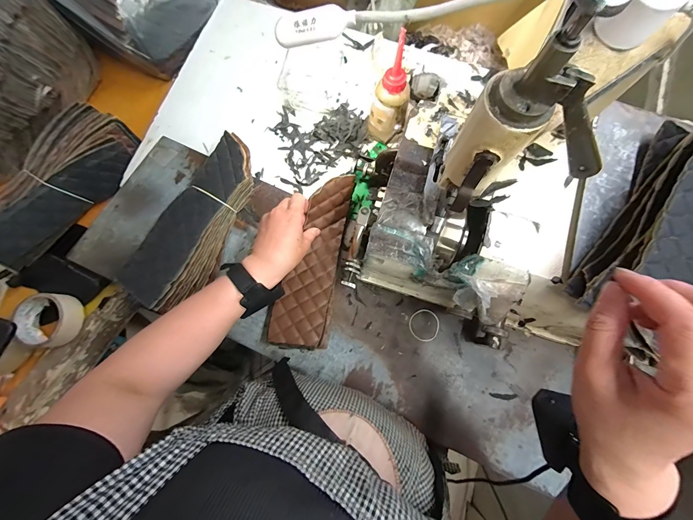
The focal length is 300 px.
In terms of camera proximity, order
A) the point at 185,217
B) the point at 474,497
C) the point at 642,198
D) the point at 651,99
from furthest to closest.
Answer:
the point at 474,497 → the point at 651,99 → the point at 185,217 → the point at 642,198

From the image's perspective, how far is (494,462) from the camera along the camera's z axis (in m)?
0.422

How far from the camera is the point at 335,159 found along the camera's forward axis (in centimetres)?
52.5

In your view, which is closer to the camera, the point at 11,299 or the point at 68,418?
the point at 68,418

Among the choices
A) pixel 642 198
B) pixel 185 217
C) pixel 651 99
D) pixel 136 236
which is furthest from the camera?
pixel 651 99

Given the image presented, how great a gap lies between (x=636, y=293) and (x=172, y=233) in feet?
1.621

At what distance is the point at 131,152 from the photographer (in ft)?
1.786

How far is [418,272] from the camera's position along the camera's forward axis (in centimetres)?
37.1

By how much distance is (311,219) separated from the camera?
0.462 metres

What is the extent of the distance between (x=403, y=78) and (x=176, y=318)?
0.429 metres

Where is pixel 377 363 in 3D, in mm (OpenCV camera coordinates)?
(48, 157, 455)

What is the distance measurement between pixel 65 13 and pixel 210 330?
0.610m

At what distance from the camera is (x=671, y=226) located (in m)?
0.274

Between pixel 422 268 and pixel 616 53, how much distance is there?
9.60 inches

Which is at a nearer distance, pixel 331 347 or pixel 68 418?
pixel 68 418

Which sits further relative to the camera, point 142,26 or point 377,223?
point 142,26

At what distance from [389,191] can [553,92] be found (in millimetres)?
198

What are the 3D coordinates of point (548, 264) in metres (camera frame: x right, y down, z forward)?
(0.232, 0.005, 0.344)

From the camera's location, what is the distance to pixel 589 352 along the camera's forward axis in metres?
0.186

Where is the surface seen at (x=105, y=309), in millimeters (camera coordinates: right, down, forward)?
(-423, 88, 526)

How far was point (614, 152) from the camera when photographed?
36.2 cm

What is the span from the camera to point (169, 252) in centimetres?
42.4

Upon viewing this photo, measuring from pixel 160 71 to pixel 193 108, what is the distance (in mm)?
107
